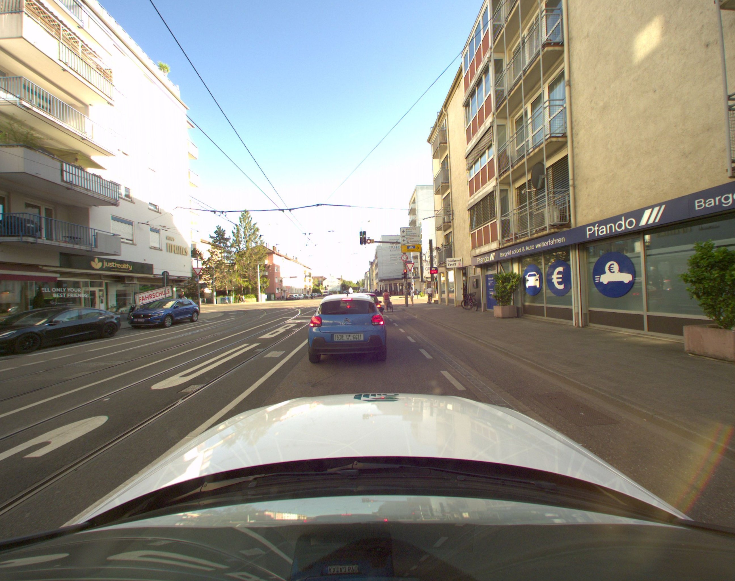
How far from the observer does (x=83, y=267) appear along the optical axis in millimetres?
14822

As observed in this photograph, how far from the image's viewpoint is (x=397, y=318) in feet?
50.3

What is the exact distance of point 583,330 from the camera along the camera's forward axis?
7543 mm

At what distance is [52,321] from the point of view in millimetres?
9876

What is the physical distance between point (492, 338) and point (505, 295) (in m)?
4.66

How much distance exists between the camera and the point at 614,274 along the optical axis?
7196 mm

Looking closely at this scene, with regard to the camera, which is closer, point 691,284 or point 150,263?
point 691,284

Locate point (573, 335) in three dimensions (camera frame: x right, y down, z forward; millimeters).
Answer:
(5129, 1174, 7031)

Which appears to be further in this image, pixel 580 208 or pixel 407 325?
pixel 407 325

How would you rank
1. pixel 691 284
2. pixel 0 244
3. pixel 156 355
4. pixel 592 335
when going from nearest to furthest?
pixel 691 284 → pixel 592 335 → pixel 156 355 → pixel 0 244

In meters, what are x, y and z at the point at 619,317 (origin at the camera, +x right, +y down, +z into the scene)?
(6.37, 0.72, 7.11)

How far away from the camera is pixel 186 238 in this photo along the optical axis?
23.8m

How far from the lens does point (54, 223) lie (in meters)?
14.6

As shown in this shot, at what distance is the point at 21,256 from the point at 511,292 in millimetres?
21291

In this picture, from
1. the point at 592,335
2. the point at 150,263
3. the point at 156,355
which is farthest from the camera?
the point at 150,263

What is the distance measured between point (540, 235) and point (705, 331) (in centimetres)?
509

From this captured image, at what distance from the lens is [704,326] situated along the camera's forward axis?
191 inches

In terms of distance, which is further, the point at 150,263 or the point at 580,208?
the point at 150,263

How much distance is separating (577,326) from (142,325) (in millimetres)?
19235

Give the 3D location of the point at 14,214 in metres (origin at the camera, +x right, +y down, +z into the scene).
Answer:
(-16.73, -3.44, 12.84)

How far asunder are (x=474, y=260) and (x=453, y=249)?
4.62 m

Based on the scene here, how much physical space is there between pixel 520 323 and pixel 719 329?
5.21 metres

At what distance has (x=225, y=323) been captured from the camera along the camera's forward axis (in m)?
15.1
